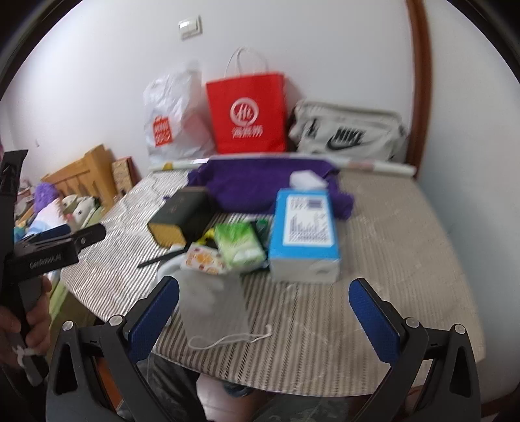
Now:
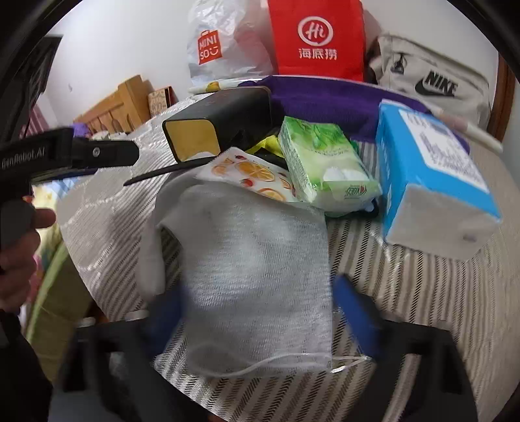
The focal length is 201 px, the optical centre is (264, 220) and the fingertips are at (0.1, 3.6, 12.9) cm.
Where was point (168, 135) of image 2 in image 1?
[150, 230]
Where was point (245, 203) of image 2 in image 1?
[202, 275]
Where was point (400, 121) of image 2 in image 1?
[283, 209]
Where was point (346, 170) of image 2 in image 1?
[247, 250]
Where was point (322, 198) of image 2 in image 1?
[234, 269]
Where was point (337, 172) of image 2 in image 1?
[241, 254]
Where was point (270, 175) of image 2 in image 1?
[212, 258]
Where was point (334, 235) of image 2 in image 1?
[247, 283]
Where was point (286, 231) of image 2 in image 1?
[221, 285]
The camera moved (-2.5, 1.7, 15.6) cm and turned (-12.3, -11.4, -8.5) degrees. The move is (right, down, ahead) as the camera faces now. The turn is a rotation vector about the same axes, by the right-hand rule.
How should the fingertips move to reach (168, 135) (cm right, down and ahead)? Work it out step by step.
Same point in image 1: (150, 230)
Lens distortion: too large to triangulate
Estimated depth ~ 19.3 cm
Right of the camera ~ -10.9 cm
Down from the camera ~ -9.6 cm
From the fingertips = (right, down, depth) - fingertips = (-10.9, -9.6, 19.3) - (0.1, 3.6, 12.9) = (-11.0, -13.2, 6.4) cm
Between the fingers? no
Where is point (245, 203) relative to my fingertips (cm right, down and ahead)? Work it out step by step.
Same point in image 1: (202, 275)
Lens distortion: too large to triangulate
Estimated depth ~ 11.1 cm
Right of the camera = (x - centre x) * depth / focal length = (245 - 264) * 11.1 / 201 = -1.0 cm
Down from the camera = (y - centre y) * depth / focal length = (203 - 220) * 11.1 / 201 = -0.9 cm
From the fingertips = (right, down, depth) - fingertips = (-1.0, -0.9, 11.1) - (0.1, 3.6, 12.9) = (-1.1, -4.5, -1.8) cm
Between the fingers? no
